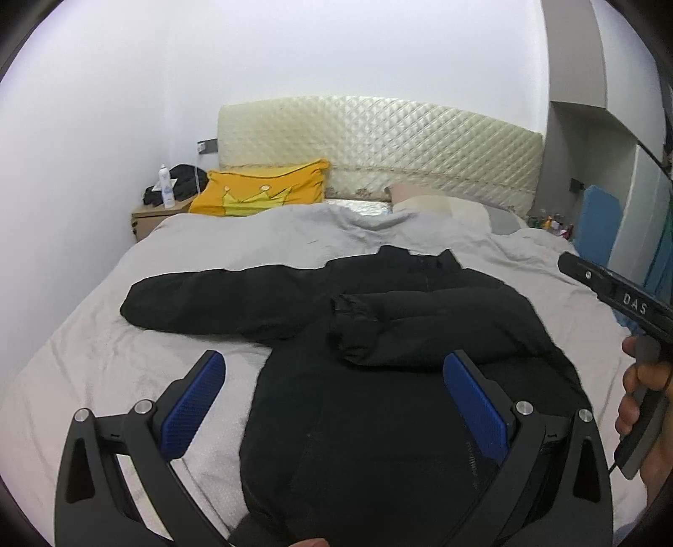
1. Taking depth into account, what's the distance between the spot at (146,329) and the spot at (386,389)?
A: 487 mm
B: 1062 mm
A
2. What depth would a depth sensor at the camera report for the spot at (501,235)?
A: 1482 mm
B: 759 mm
B
3. Kindly provide the distance between the spot at (501,235) and the spot at (372,351).
A: 2226 mm
B: 715 mm
C: 3929 mm
D: 1261 mm
B
4. closer one? the spot at (372,351) / the spot at (245,84)
A: the spot at (372,351)
B: the spot at (245,84)
A
5. If I drew a straight line from the spot at (489,255) to the spot at (245,84), how long would it be?
A: 1332 mm
B: 2082 mm
A
6. How far away does the spot at (266,219) sit from the point where this was shot?
A: 748 mm
B: 1245 mm
C: 270 mm
D: 449 mm
A
7. Tell which is farther away: the spot at (386,389) or the spot at (489,255).
A: the spot at (386,389)
B: the spot at (489,255)
B
8. The spot at (146,329) is how far from the camera?
A: 439 mm
B: 46 mm
C: 208 mm
D: 98 mm
A
